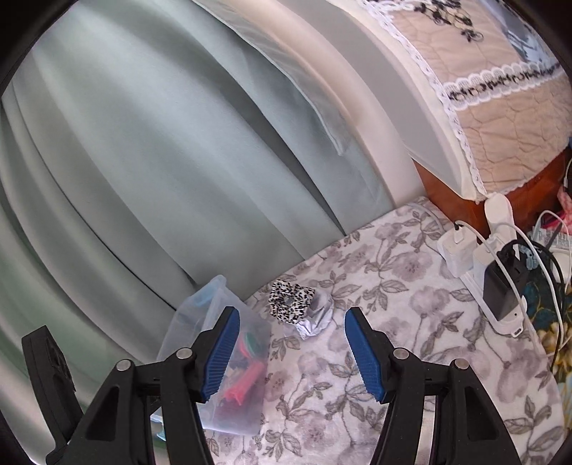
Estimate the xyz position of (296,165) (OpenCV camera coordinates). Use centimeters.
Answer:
(1.0, -15.1, 36.4)

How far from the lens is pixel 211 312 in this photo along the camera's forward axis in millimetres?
318

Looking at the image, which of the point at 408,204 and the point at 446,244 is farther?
the point at 408,204

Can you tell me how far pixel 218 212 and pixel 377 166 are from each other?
0.331 meters

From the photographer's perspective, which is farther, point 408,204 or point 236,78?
point 408,204

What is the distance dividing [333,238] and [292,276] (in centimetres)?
13.1

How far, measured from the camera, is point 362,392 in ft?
0.738

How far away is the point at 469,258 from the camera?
0.193 meters

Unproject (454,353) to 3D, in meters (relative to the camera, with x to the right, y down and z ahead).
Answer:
(0.186, 0.116, 0.177)

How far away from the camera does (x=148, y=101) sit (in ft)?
0.852

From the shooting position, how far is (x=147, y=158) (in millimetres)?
326

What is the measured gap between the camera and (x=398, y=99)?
210mm

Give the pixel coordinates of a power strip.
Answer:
[509, 325]

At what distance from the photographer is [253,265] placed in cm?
50.4

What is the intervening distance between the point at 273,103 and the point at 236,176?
0.458 feet

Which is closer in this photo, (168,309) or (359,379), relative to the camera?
(359,379)

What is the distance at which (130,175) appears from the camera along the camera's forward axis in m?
0.328

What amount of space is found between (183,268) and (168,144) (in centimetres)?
28.7
